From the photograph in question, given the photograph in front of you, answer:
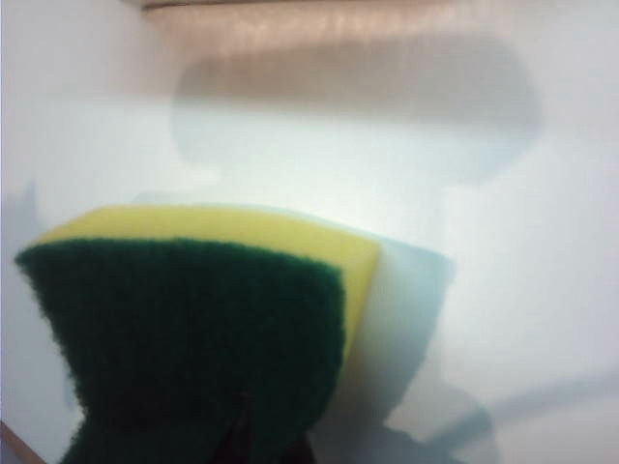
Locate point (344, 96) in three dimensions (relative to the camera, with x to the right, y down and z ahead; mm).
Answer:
(6, -28, 92)

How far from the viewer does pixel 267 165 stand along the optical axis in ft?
0.344

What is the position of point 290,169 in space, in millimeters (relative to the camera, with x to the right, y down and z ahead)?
(-6, -14, 101)

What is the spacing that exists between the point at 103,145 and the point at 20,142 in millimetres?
53

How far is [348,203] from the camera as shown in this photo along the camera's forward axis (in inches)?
3.68

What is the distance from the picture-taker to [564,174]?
0.236 ft

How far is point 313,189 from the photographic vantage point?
9.8cm

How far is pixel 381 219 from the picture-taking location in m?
0.090

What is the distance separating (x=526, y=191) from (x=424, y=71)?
29mm

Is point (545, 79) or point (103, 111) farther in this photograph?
point (103, 111)

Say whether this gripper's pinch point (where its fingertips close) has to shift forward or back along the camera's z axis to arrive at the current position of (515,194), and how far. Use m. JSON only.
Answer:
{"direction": "back", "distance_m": 0.020}

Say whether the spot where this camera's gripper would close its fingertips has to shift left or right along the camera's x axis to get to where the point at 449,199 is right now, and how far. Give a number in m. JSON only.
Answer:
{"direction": "right", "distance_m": 0.034}

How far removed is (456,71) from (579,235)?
35mm

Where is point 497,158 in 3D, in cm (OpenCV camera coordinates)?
(3.2, -1.3, 7.7)

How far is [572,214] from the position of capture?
0.072 metres

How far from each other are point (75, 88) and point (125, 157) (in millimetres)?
34

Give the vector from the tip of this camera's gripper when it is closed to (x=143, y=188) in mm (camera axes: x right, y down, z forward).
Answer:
(-41, -49, 34)

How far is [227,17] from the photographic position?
0.108 meters

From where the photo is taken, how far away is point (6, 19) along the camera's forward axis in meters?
0.167

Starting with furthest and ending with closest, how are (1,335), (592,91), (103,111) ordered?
1. (1,335)
2. (103,111)
3. (592,91)

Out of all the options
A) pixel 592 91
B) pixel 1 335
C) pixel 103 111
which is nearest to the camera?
pixel 592 91

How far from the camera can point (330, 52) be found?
0.094m

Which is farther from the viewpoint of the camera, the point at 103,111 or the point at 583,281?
the point at 103,111

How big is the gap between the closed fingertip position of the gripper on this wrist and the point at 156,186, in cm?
6.9

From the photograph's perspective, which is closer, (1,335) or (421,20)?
(421,20)
